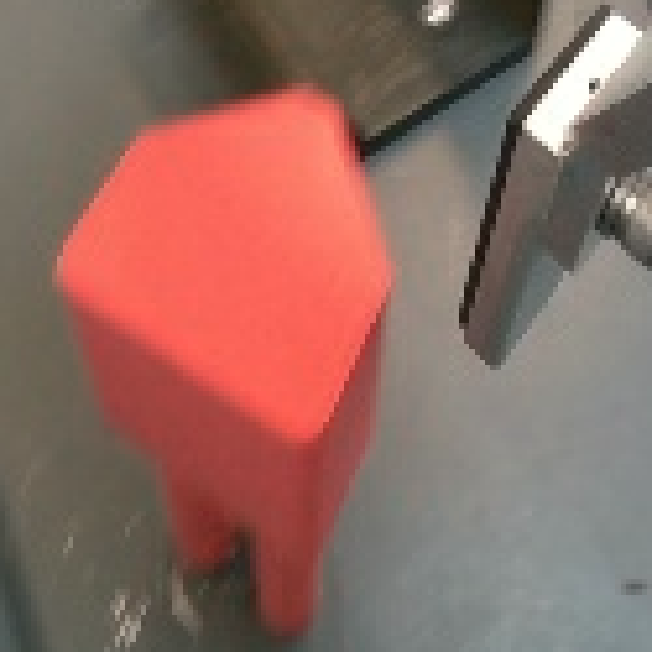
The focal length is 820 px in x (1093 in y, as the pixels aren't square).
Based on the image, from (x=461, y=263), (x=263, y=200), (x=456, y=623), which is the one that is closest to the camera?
(x=263, y=200)

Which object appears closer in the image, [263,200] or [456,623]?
[263,200]

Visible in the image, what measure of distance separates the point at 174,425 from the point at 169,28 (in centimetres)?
19.0

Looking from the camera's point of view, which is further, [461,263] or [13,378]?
[461,263]

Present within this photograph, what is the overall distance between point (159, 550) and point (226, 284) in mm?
104

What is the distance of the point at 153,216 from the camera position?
0.14 m

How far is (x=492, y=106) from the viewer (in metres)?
0.29

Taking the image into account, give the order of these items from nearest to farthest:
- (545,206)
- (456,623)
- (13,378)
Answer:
(545,206)
(456,623)
(13,378)

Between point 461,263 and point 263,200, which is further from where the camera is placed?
point 461,263

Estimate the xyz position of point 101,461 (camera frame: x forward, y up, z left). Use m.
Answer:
(0.233, -0.029, 0.065)

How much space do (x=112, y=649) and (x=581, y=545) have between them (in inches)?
4.98

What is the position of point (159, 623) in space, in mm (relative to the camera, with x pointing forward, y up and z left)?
(214, -58, 44)

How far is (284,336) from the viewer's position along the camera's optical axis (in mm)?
133

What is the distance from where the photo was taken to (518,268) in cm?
12.5

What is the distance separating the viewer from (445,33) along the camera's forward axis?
0.976 ft

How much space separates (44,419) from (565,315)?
0.16m

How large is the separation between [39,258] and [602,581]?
184 millimetres

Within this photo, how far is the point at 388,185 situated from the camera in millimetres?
277

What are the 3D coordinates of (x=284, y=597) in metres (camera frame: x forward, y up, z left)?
(0.191, -0.047, 0.010)

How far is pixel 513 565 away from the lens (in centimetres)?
22.4

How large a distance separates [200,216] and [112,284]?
0.02m

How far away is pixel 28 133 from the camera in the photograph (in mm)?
283

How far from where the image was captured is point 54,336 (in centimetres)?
24.9
